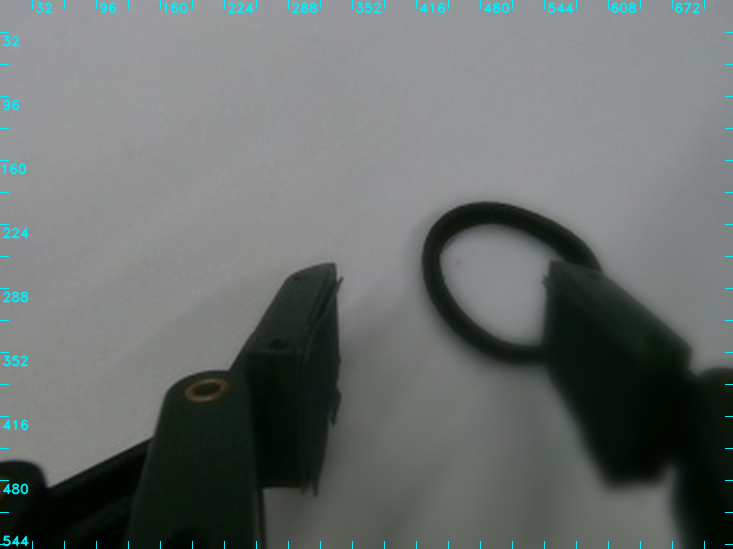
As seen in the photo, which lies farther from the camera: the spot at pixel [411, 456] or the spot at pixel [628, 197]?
The spot at pixel [628, 197] sits farther back.
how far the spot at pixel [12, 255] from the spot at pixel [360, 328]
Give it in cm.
About 8.9 centimeters.
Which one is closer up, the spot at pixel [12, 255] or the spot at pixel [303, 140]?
The spot at pixel [12, 255].
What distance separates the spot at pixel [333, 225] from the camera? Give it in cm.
Its depth is about 13.6 centimeters.
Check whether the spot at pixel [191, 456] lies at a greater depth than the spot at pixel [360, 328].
no
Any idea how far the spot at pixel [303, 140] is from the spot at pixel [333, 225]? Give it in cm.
~3.1 centimeters
